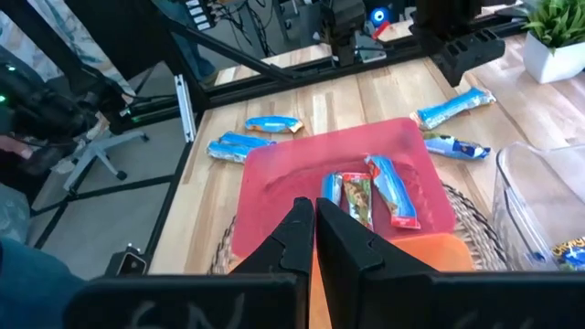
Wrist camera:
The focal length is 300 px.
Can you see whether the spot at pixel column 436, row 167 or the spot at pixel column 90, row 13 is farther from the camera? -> The spot at pixel column 90, row 13 is deeper.
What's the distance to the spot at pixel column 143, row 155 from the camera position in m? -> I'd estimate 2.23 m.
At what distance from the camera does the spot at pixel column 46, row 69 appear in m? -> I'd say 2.12 m.
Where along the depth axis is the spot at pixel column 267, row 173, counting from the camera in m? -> It's roughly 0.50 m from the lens.
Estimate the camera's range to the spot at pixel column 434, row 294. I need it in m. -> That's 0.04 m.
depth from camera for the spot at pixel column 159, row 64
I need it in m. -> The camera is 3.33 m from the spot at pixel column 159, row 64.
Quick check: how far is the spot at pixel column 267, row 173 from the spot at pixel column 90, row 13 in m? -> About 3.09 m.
